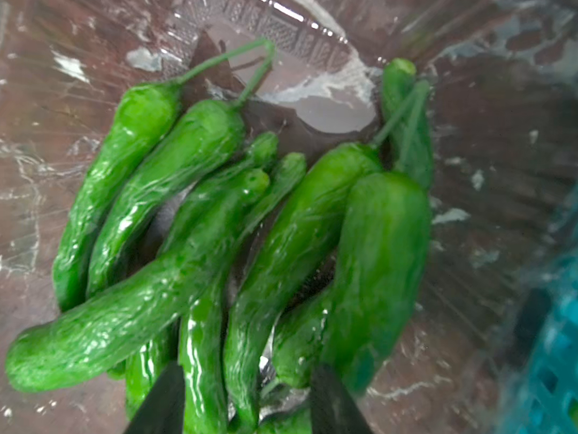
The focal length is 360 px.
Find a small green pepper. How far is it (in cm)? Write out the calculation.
Position in the image: (63, 351)
Edges: (15, 387), (238, 227)
Apparent size = √((238 − 15)² + (387 − 227)²) = 274 px
Actual size ≈ 8.6 cm
Depth = focal length × actual size ÷ apparent size = 360 × 8.6 ÷ 274 = 11.3 cm
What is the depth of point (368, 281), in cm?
9.3
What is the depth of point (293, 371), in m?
0.113
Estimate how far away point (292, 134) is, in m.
0.127
